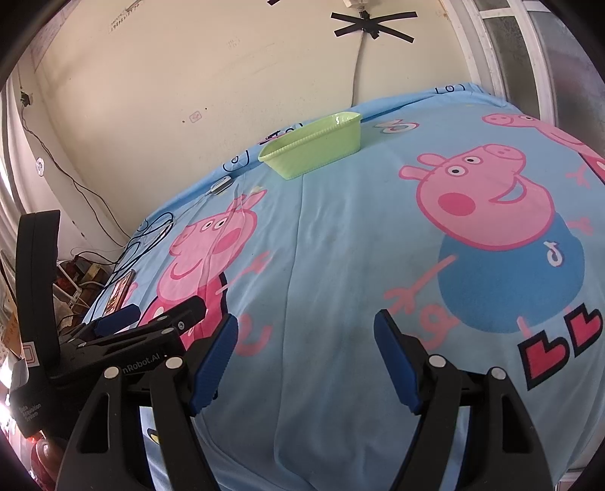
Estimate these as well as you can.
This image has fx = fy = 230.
<question>Of the two, pixel (244, 212) and pixel (414, 272), which is closest to the camera?</question>
<answer>pixel (414, 272)</answer>
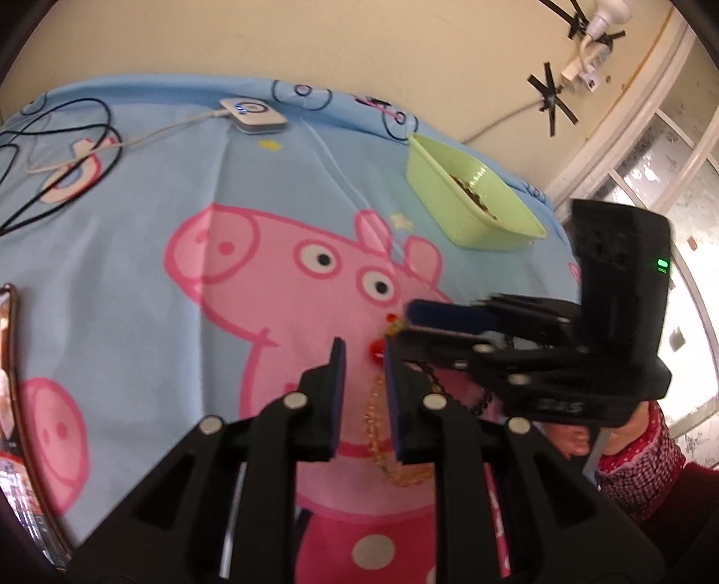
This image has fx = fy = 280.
<question>Of the two, pixel (192, 191) and pixel (598, 285), which is closest to the camera?</question>
<answer>pixel (598, 285)</answer>
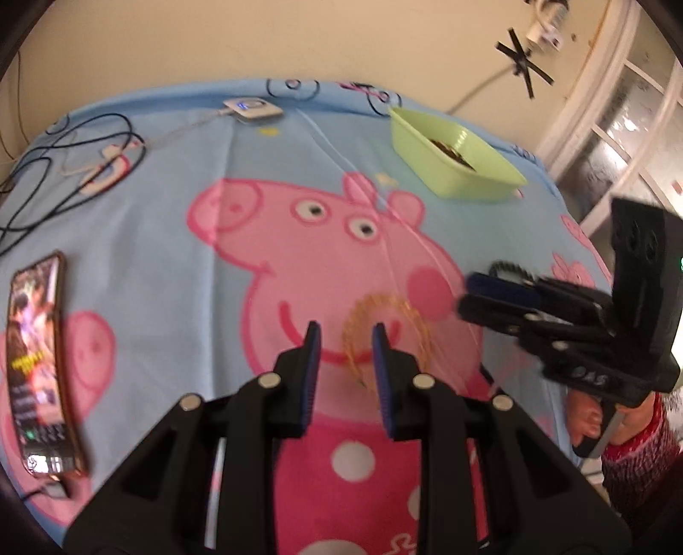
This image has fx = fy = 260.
<question>Of the two, pixel (315, 172) and pixel (156, 282), which is closest to the camera?</question>
<answer>pixel (156, 282)</answer>
